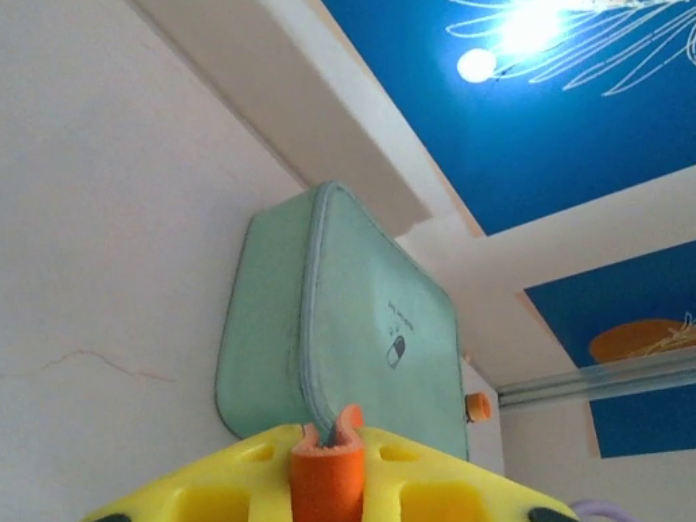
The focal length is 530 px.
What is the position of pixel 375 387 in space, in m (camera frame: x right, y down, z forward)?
(0.022, 0.101, 0.424)

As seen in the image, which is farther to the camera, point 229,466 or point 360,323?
point 360,323

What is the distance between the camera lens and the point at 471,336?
2.834ft

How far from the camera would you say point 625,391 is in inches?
34.77

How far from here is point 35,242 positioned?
1.019 ft

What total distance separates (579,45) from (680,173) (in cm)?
20.9

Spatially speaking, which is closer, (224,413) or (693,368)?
(224,413)

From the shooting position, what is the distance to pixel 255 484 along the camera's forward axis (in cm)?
7.1

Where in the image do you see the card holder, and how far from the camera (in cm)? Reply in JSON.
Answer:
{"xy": [327, 475], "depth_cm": 6.9}

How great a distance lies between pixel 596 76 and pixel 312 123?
0.928ft

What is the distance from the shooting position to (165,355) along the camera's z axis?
0.366 meters

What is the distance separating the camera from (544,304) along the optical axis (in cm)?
78.6

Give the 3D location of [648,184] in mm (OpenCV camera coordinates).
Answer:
(336, -86, 607)

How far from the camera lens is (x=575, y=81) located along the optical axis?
1.699ft

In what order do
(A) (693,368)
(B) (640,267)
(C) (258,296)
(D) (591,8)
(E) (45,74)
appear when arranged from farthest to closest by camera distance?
(A) (693,368) → (B) (640,267) → (D) (591,8) → (C) (258,296) → (E) (45,74)

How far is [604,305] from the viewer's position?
30.66 inches

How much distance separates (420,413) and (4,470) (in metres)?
0.322

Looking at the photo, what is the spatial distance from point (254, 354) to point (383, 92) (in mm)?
299
